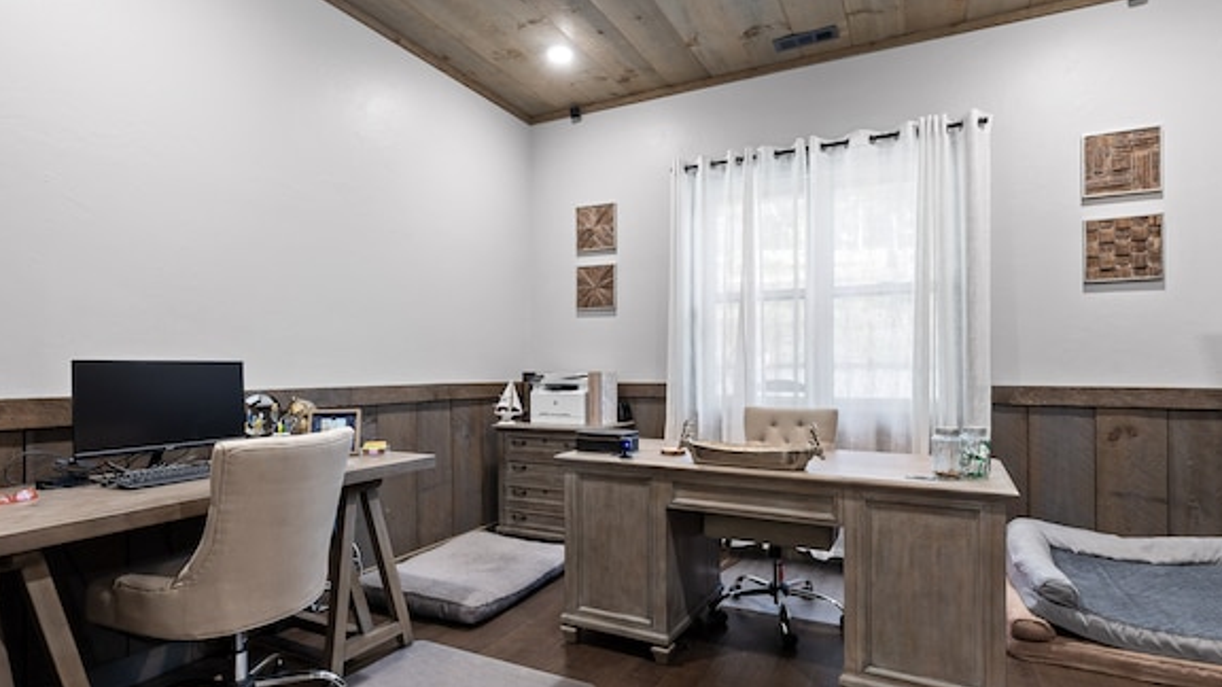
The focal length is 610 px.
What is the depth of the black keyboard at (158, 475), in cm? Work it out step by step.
Opposite edges: (109, 483), (209, 467)
Physical size ~ 34.8 cm
Size in the image = sqrt((209 - 109)**2 + (483 - 467)**2) = 101 px
Depth = focal length * physical size / size in the image = 610 * 34.8 / 101 = 210.2 cm
